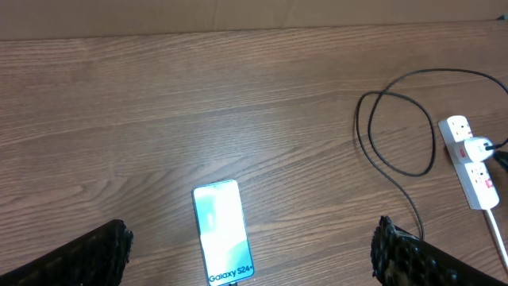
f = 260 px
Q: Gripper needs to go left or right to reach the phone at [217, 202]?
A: Left.
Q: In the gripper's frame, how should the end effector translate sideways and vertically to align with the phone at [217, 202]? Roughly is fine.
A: Left 6 cm / down 21 cm.
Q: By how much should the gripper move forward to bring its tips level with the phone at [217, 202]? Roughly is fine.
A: 27 cm.
